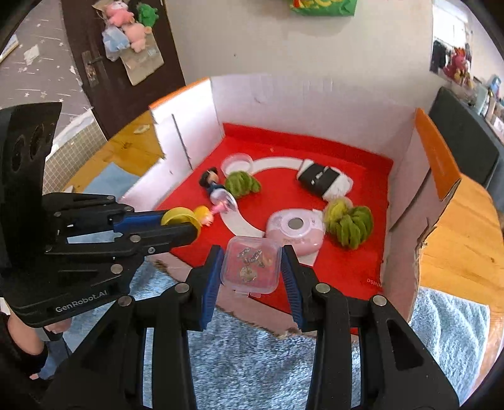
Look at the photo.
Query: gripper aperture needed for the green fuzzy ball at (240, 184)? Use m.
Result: About 0.04 m.
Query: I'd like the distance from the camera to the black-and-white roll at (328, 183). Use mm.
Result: About 194 mm.
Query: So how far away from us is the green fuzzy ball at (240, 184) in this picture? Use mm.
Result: About 205 mm.
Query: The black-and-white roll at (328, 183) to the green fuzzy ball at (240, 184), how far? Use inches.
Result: About 4 in.
